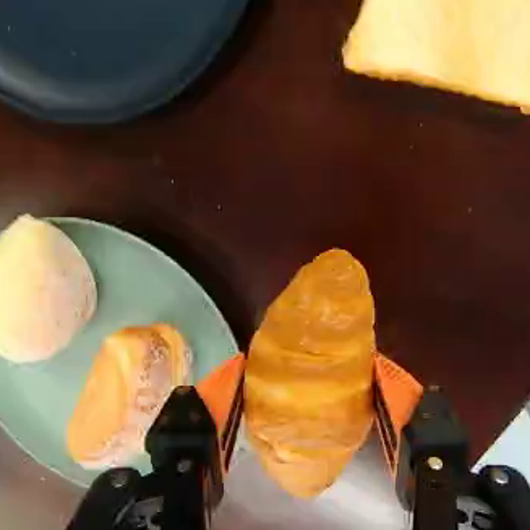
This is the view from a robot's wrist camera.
Prompt: Can you tell whether the food at (313, 347) is broader than 39 millimetres? Return a boolean.
Response: true

